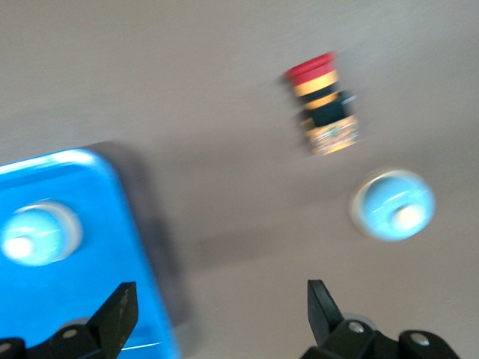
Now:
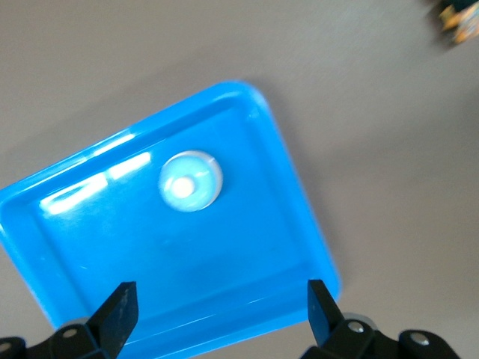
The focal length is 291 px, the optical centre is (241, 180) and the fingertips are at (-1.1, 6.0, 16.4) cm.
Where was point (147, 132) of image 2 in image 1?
out of view
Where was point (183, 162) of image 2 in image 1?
[28, 219]
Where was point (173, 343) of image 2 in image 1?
out of view
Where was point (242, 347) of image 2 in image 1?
out of view
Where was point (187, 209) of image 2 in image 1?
[33, 264]
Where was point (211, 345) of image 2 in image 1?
out of view
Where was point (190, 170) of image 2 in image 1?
[32, 228]
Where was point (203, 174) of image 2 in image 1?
[51, 232]
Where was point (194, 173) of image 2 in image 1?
[38, 233]
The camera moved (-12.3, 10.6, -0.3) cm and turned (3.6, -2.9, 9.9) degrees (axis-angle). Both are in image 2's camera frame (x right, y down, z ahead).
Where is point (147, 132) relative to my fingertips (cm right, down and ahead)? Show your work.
Same point in image 1: out of view, so can't triangulate
Depth by eye ≈ 28.4 cm
Right of the camera = (x - centre x) * depth / focal length = (147 - 241) * 28.4 / 291 = -9.2 cm
Down from the camera = (y - centre y) * depth / focal length = (132 - 180) * 28.4 / 291 = -4.7 cm
Offset = (right, down, depth) - fingertips = (-9.2, -4.7, 28.4) - (-1.1, 6.0, 16.4) = (-8.1, -10.7, 12.0) cm
Would the fingertips close on that exact spot? no
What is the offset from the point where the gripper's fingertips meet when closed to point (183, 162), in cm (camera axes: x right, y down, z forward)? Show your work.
Same point in image 1: (28, 219)
Lens distortion: small
Corrected for the turn = (28, 219) rotated by (-3.6, 2.9, -9.9) degrees = (58, 270)
Parallax in x = 58 - 183 = -125 px
Pixels from centre = 58 - 241 = -183 px
Depth = (focal length * move right - pixels from centre * move ahead) / parallax = (291 * (-12.3) - (-183) * (-0.3)) / (-125) = (-3579.3 - 54.9) / (-125) = -3634.2 / (-125) = 29.1 cm
Right of the camera = (x - centre x) * depth / focal length = (183 - 241) * 29.1 / 291 = -5.8 cm
Down from the camera = (y - centre y) * depth / focal length = (162 - 180) * 29.1 / 291 = -1.8 cm
Offset = (right, down, depth) - fingertips = (-5.8, -1.8, 29.1) - (-1.1, 6.0, 16.4) = (-4.7, -7.8, 12.7) cm
Would the fingertips close on that exact spot? no
